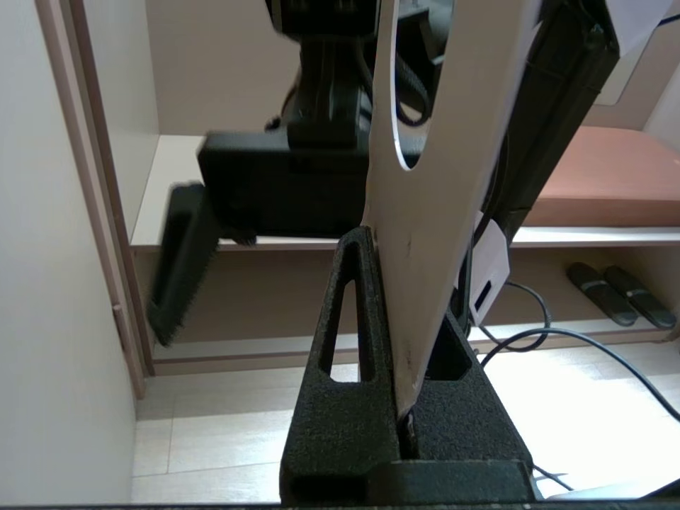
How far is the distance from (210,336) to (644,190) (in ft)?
3.782

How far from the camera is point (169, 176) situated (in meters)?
1.101

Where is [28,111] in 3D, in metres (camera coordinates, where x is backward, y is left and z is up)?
(-0.487, 0.334, 0.154)

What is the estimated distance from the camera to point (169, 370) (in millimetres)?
1117

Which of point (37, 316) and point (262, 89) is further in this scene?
point (262, 89)

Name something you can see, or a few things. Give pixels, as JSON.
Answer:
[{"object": "sign", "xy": [439, 212]}]

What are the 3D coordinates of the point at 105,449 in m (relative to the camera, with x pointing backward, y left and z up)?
(-0.679, 0.353, -0.292)

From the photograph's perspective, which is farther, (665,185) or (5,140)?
(665,185)

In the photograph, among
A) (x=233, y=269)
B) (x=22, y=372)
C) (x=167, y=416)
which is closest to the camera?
(x=22, y=372)

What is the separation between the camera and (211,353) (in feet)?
3.754

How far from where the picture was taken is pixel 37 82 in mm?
517

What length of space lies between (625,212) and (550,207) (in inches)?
8.59

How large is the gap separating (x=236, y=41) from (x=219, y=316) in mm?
702

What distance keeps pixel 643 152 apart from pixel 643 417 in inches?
29.01

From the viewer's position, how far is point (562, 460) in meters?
1.071

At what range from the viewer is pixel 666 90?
55.07 inches

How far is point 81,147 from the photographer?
0.642 metres

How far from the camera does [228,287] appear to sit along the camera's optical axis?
1305mm
